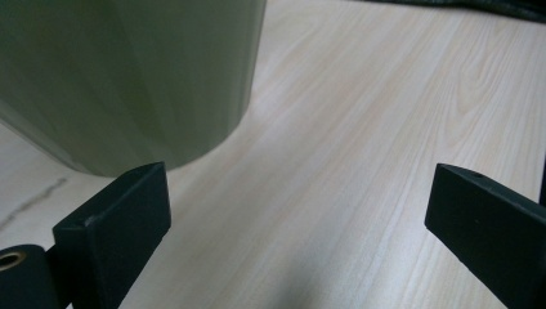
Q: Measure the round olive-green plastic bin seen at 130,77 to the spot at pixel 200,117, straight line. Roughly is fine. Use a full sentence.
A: From the round olive-green plastic bin seen at 130,77 to the spot at pixel 200,117 it is 0.05 metres.
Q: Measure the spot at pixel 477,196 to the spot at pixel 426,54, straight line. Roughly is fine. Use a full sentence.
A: From the spot at pixel 477,196 to the spot at pixel 426,54 it is 0.25 metres.
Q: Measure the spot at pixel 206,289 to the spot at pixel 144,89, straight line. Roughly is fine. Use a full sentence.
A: From the spot at pixel 206,289 to the spot at pixel 144,89 it is 0.11 metres.
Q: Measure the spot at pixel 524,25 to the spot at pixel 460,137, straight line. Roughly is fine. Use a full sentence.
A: From the spot at pixel 524,25 to the spot at pixel 460,137 it is 0.22 metres.
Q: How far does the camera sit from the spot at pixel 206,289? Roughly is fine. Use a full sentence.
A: The depth of the spot at pixel 206,289 is 0.15 metres.
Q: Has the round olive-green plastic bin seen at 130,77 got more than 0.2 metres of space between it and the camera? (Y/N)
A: N
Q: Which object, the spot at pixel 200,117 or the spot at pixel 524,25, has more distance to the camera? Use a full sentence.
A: Of the spot at pixel 200,117 and the spot at pixel 524,25, the camera is farther from the spot at pixel 524,25.
